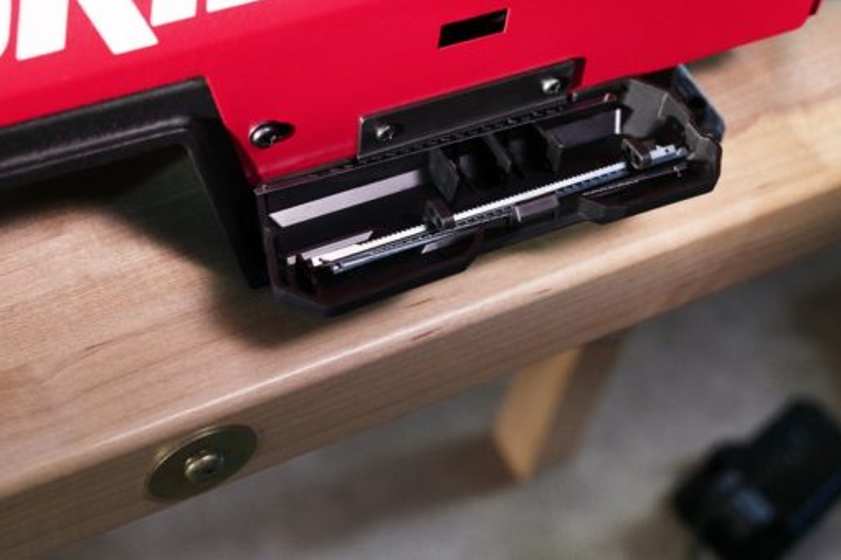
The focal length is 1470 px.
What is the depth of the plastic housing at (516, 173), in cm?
44.4
